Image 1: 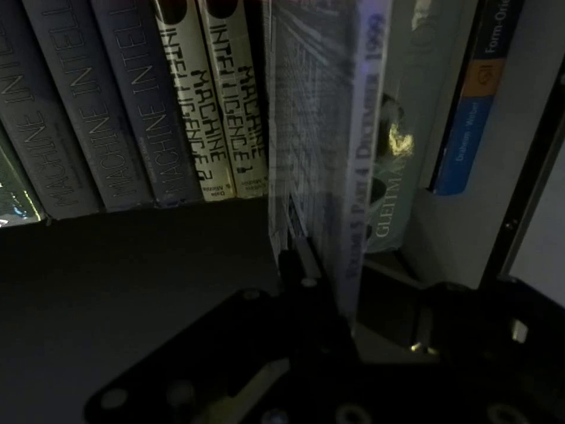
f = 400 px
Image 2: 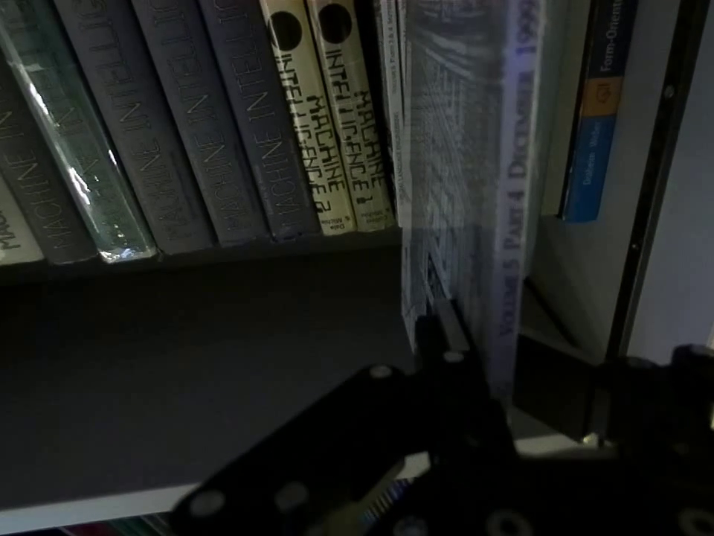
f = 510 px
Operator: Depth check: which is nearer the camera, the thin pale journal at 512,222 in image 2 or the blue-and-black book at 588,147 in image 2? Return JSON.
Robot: {"value": "thin pale journal"}
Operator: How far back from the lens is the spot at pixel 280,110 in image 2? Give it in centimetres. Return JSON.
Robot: {"value_cm": 35.8}
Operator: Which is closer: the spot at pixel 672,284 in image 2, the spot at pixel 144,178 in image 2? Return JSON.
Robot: {"value": "spot at pixel 672,284 in image 2"}
